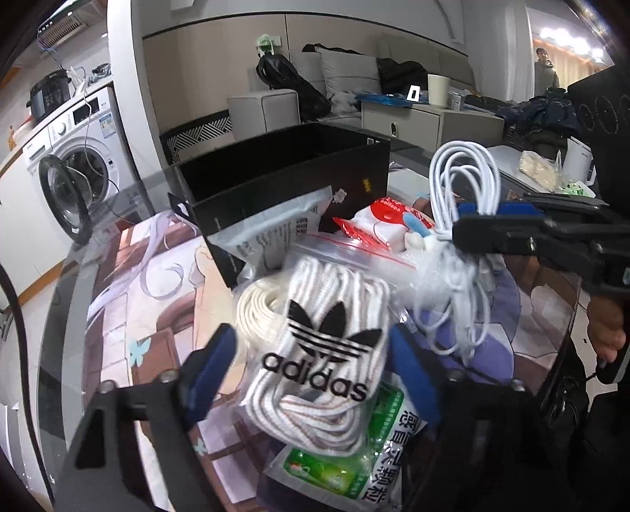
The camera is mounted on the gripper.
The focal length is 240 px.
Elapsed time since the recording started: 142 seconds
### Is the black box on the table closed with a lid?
No, the black box is open.

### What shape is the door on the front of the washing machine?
Round.

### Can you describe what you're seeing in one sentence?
A gripper is reaching over a glass table holding a clear bag of white laces with an adidas logo, other packets and an open black box, while another gripper holds a bundled white cable and a washing machine stands in the background.

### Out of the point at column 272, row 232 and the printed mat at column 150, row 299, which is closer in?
The point at column 272, row 232, I think.

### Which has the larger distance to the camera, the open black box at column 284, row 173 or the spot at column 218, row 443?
The open black box at column 284, row 173.

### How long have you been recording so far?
I have been recording for 142 seconds.

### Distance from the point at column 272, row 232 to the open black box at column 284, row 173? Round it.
Somewhere around 5 cm.

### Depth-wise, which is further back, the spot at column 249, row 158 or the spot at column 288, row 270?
the spot at column 249, row 158

